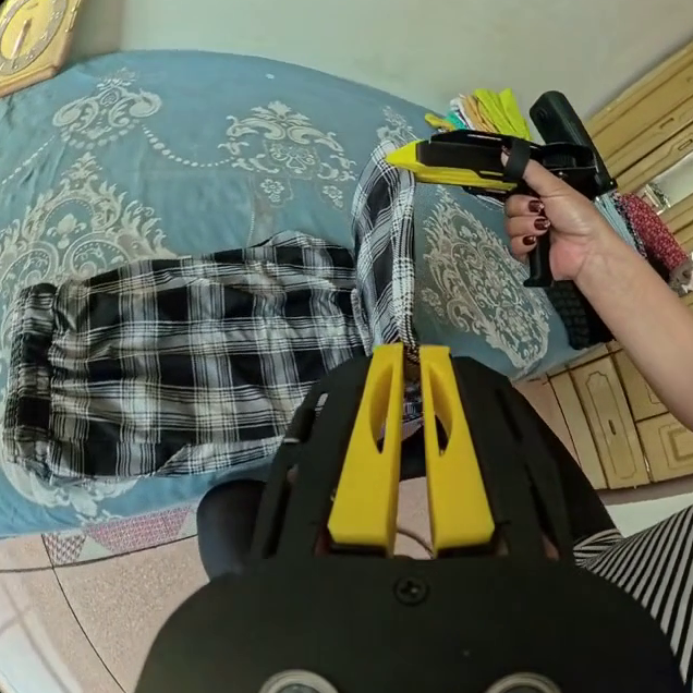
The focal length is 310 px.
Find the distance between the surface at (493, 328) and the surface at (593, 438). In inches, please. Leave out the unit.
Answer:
82.7
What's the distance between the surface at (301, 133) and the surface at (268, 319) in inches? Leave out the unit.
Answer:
26.6
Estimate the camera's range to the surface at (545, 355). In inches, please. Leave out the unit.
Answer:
35.9
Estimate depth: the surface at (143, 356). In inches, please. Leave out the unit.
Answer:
16.6
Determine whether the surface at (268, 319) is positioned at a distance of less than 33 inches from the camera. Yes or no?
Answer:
Yes
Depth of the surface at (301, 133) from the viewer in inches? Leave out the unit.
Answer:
32.5
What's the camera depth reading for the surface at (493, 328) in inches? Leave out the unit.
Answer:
32.1
